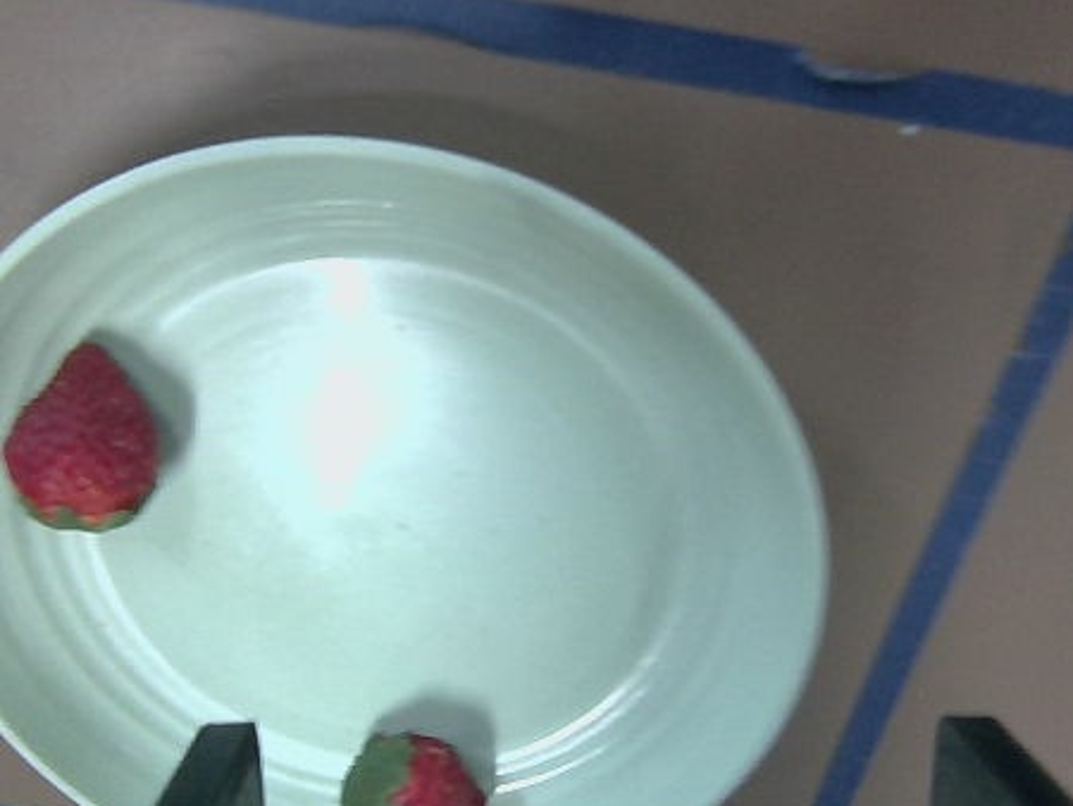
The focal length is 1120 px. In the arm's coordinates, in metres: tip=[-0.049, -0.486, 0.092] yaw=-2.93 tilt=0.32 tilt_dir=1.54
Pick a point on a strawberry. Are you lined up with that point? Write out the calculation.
Strawberry: pixel (408, 790)
Going straight down, the gripper lands at: (610, 448)
Error right in the picture ≈ -0.047 m
Error up in the picture ≈ -0.085 m
Picture right, in the arm's axes = (cos(yaw), sin(yaw)) = (cos(-2.93), sin(-2.93)) = (-0.978, -0.210)
Picture up, in the arm's axes = (-sin(yaw), cos(yaw)) = (0.210, -0.978)
Move = error right × picture right + error up × picture up = -0.047 × (-0.978, -0.210) + (-0.085) × (0.210, -0.978) = (0.028, 0.093) m
Target = tip + move = (-0.049, -0.486) + (0.028, 0.093) = (-0.021, -0.393) m
Length of the move = √(0.028² + 0.093²) = 0.097 m
Lined up (within 0.02 m)? 0.097 ≥ 0.02, so no
